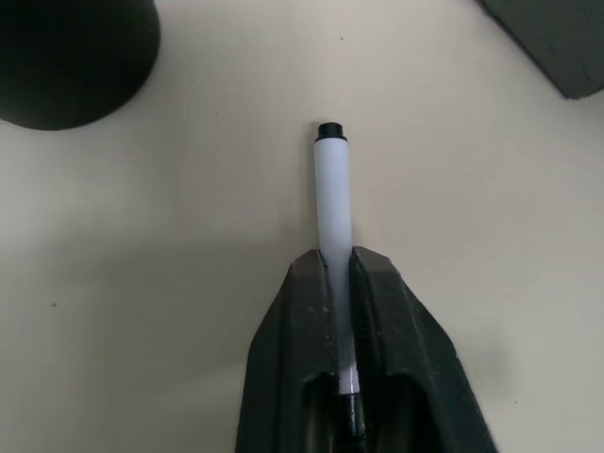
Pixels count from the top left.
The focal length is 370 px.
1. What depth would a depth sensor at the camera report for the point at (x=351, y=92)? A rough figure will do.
4 in.
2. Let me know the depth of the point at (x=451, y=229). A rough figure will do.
4 in.
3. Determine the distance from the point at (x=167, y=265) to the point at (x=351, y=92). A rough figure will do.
3 in.
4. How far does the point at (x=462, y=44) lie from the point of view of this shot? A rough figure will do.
5 in.
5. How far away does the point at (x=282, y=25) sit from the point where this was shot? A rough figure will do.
5 in.
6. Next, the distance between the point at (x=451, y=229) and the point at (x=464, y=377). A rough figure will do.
2 in.
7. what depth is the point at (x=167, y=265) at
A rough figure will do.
4 in.
